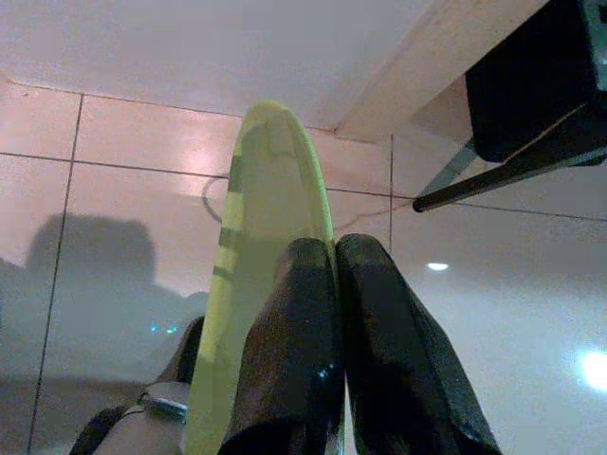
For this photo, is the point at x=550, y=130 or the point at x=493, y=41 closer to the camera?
The point at x=493, y=41

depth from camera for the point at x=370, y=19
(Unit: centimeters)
43.5 cm

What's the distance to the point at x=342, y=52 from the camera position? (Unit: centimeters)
49.7 cm

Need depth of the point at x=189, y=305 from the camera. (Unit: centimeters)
60.8 cm

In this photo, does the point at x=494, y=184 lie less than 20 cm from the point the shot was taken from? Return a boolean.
False

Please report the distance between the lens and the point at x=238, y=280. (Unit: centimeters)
20.9 cm

